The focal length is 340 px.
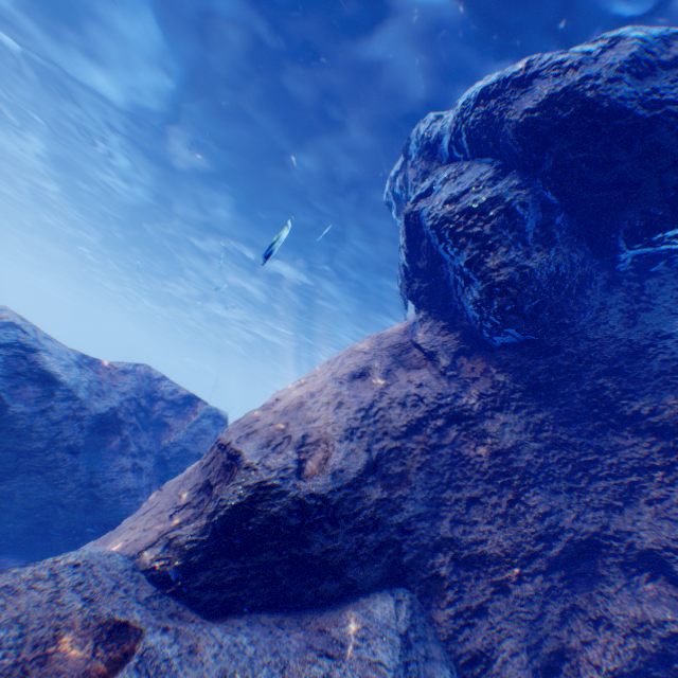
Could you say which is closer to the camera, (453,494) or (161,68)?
(453,494)

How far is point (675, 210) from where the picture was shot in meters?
3.42

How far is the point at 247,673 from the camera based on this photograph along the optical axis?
2.84 metres

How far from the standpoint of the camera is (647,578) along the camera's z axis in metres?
3.62

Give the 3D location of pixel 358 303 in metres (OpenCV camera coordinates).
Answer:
(0.95, -1.72, 16.41)

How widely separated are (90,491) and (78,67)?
12478 millimetres

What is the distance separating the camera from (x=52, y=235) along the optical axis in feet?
91.7

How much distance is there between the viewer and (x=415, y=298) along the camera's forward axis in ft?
18.4

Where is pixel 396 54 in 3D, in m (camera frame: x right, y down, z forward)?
(1.14, -5.62, 6.70)

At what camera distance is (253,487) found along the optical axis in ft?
11.7

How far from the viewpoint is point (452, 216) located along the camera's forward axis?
430 centimetres

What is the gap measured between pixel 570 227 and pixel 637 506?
331 centimetres

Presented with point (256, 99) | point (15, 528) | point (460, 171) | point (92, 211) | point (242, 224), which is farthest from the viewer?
point (92, 211)

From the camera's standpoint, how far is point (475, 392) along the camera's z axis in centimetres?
470

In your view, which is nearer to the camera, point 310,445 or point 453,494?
point 310,445

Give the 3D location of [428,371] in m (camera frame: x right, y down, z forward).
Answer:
(1.31, 0.47, 4.95)

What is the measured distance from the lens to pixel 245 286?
20.4m

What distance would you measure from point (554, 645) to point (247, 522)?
3.58 metres

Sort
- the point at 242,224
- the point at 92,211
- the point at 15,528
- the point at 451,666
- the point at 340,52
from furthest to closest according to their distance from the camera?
the point at 92,211, the point at 242,224, the point at 340,52, the point at 15,528, the point at 451,666

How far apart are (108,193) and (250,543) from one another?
19695mm

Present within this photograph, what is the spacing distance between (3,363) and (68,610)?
153 inches

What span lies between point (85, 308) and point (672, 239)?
7435cm

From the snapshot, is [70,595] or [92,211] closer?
[70,595]
